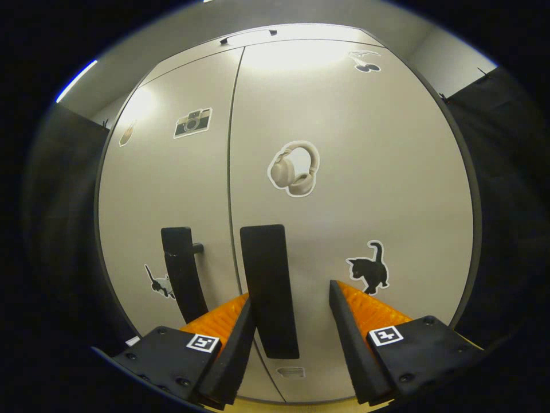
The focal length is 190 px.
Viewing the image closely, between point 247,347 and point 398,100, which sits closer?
point 247,347

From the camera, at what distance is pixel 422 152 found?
13.8 cm

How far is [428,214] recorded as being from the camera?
13.2 cm

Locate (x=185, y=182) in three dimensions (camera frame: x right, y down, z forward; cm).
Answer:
(-9.2, -2.8, 17.2)

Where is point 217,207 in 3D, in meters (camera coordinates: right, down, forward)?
(-0.053, 0.001, 0.164)

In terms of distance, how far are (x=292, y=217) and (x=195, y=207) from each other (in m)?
0.094

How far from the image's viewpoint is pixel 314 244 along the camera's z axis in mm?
148

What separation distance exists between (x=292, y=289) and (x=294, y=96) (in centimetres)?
22.0

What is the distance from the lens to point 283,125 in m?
0.164

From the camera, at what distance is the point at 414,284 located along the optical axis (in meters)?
0.127

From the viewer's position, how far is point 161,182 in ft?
0.586

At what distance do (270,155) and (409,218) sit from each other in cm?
14.5

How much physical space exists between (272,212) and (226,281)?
8.6cm

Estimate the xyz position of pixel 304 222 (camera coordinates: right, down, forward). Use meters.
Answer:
(0.024, 0.015, 0.151)

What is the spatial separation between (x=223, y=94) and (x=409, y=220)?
10.19 inches

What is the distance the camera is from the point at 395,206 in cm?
13.9

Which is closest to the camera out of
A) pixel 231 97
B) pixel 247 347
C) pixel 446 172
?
pixel 247 347

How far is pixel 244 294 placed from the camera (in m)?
0.128

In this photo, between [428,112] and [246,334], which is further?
[428,112]

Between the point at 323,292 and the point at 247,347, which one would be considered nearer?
the point at 247,347

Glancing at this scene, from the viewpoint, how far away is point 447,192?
12.9 cm

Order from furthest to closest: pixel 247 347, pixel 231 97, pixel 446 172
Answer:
pixel 231 97 > pixel 446 172 > pixel 247 347

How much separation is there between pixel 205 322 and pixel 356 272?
0.126m
